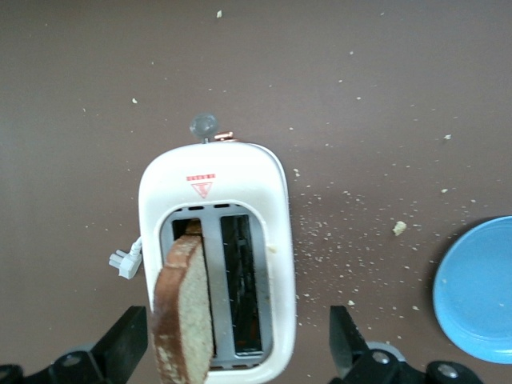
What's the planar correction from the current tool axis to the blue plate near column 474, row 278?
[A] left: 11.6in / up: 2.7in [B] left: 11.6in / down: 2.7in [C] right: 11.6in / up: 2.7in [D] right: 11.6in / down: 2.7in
[D]
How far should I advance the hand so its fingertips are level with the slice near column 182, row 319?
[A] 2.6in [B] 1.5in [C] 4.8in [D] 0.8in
[B]
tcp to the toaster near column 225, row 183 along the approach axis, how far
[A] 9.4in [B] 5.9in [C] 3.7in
[C]
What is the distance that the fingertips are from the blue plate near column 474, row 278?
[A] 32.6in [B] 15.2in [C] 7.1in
[B]
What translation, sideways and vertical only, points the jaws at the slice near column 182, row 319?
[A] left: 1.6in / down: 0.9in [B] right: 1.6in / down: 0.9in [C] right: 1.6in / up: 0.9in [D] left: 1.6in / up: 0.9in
[A]
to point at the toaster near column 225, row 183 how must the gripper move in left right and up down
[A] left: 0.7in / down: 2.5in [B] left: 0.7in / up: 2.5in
[B]
